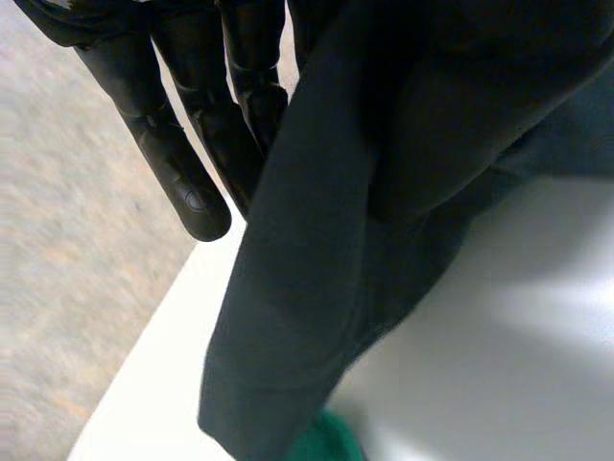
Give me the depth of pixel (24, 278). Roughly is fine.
Approximately 46 cm
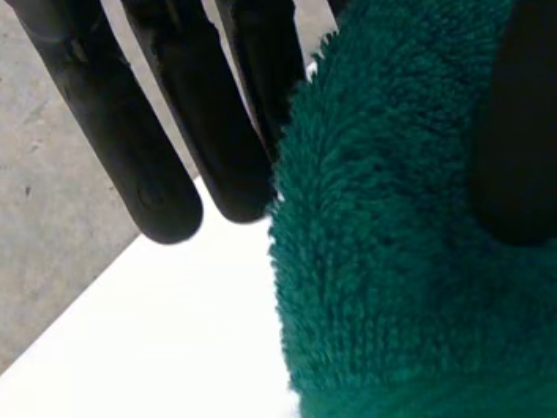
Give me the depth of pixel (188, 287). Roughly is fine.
Approximately 44 cm
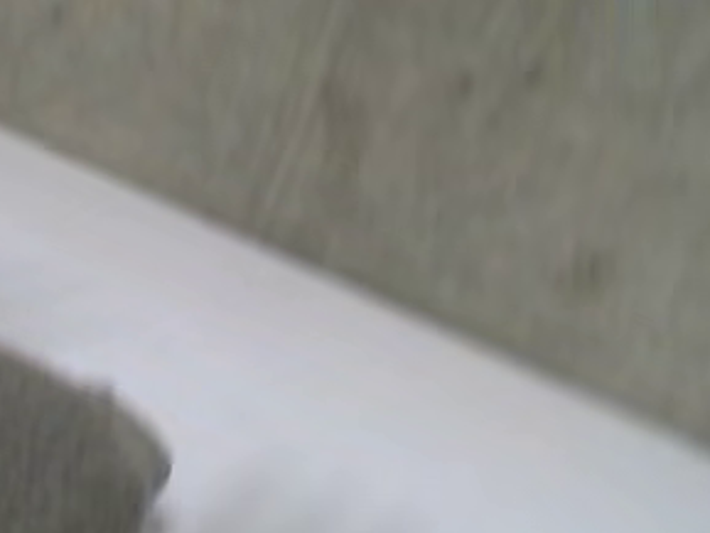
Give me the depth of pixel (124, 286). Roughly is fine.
Approximately 50 cm
